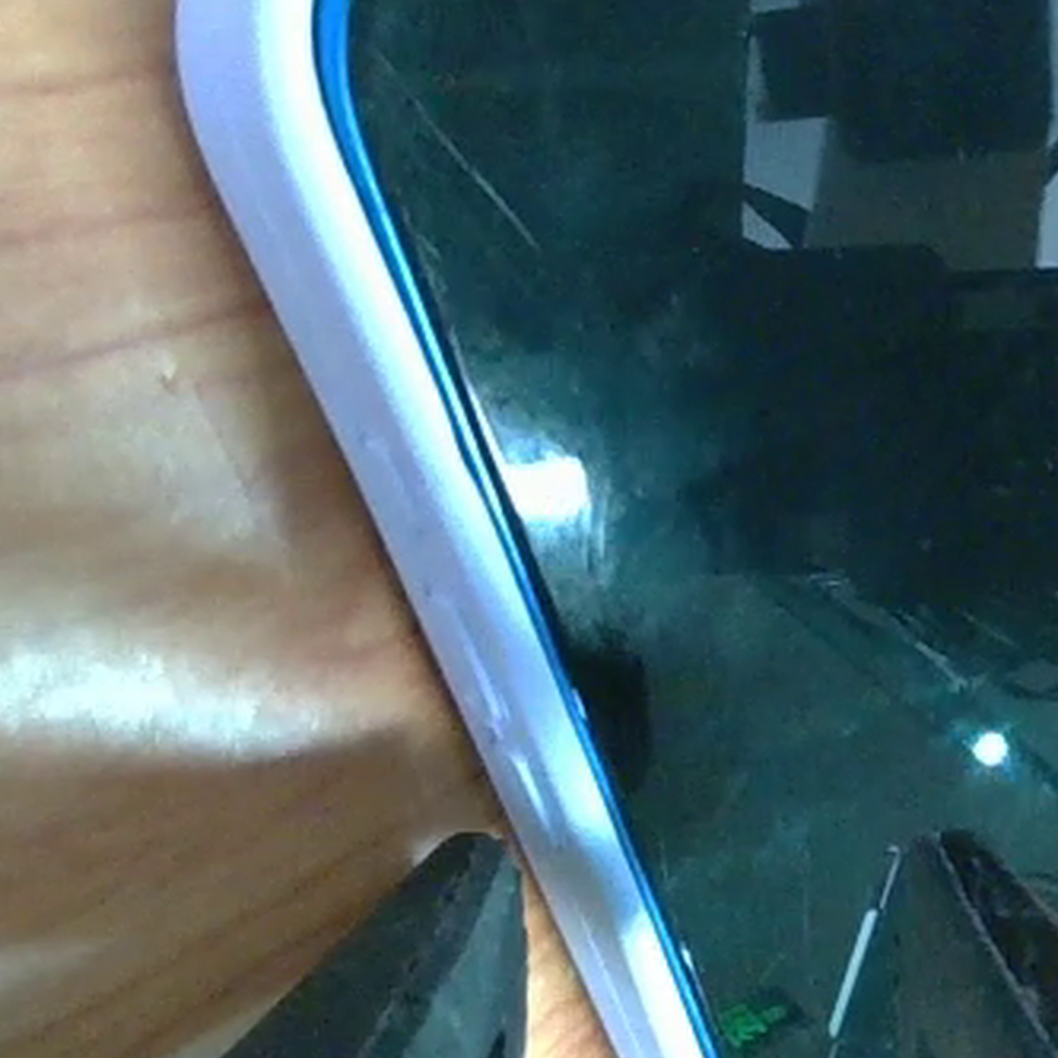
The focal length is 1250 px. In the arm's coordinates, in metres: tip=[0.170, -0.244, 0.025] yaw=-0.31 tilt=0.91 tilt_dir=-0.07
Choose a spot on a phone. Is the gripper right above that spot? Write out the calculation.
Phone: pixel (637, 71)
Spot straight below the gripper: (654, 882)
Offset right in the picture ≈ -0.003 m
Offset up in the picture ≈ 0.062 m
Picture right, in the arm's axes = (cos(yaw), sin(yaw)) = (cos(-0.31), sin(-0.31)) = (0.952, -0.305)
Picture up, in the arm's axes = (-sin(yaw), cos(yaw)) = (0.305, 0.952)
Move = offset right × picture right + offset up × picture up = -0.003 × (0.952, -0.305) + 0.062 × (0.305, 0.952) = (0.016, 0.060) m
New position = tip + move = (0.170, -0.244) + (0.016, 0.060) = (0.186, -0.184) m
Length of the move = √(0.016² + 0.060²) = 0.062 m
Lined up (within 0.02 m)? 0.062 ≥ 0.02, so no
